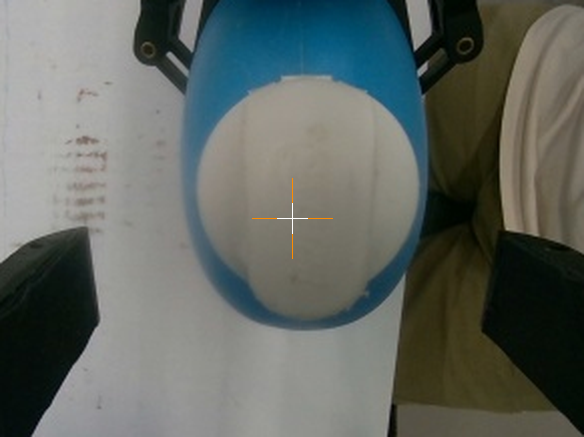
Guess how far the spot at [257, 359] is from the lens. Around 324 millimetres.
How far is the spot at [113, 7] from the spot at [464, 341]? I'd say 405 millimetres.
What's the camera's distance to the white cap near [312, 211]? That's 69 millimetres.
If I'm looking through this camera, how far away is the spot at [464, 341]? I'd say 417 millimetres.
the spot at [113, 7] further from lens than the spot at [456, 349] no
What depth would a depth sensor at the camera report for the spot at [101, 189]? Somewhere near 305 millimetres.
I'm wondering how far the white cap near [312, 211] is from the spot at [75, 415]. I'd say 339 millimetres.
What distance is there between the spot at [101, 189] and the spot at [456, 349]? Looks like 342 millimetres.
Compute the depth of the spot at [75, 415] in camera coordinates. It's roughly 319 millimetres from the lens.
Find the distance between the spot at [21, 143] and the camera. Close to 298 millimetres.
